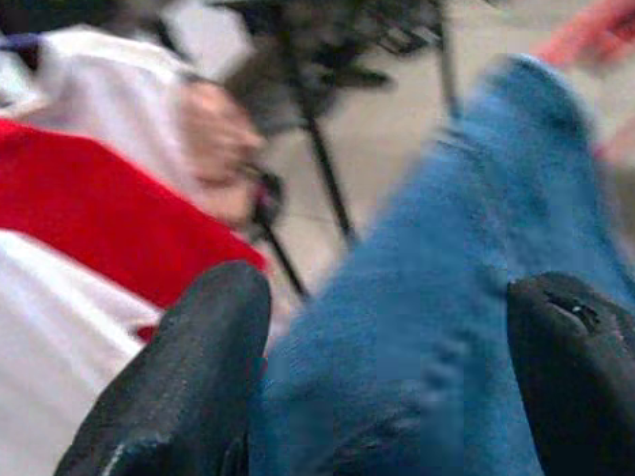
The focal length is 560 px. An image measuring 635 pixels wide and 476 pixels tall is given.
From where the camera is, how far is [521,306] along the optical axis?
0.09 metres

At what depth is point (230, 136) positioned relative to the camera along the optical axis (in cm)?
60.1

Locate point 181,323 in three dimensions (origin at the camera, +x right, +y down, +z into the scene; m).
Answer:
(-0.019, 0.012, 0.075)

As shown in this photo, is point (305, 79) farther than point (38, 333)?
Yes

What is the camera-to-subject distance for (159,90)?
559mm

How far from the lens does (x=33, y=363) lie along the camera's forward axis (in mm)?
522

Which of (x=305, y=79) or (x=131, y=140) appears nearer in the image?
(x=131, y=140)

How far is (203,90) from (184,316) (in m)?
0.54

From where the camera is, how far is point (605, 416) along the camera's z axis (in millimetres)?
64

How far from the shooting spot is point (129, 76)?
0.55 meters

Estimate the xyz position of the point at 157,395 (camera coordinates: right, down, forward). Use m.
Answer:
(-0.018, 0.018, 0.063)

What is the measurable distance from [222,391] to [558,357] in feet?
0.15

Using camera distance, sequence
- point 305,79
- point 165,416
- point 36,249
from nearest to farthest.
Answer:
1. point 165,416
2. point 36,249
3. point 305,79

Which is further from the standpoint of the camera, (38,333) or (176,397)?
(38,333)

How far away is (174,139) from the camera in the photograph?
58.8 cm

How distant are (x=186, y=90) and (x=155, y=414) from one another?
54.8cm

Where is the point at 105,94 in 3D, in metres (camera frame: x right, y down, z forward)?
(-0.209, -0.141, 0.548)

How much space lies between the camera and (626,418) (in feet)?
0.20

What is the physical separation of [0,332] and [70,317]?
0.06 meters

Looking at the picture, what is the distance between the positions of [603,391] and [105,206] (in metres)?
0.53

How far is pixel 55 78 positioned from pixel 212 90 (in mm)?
151

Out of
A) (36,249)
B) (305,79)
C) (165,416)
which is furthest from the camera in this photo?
(305,79)

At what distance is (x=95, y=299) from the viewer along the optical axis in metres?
0.52
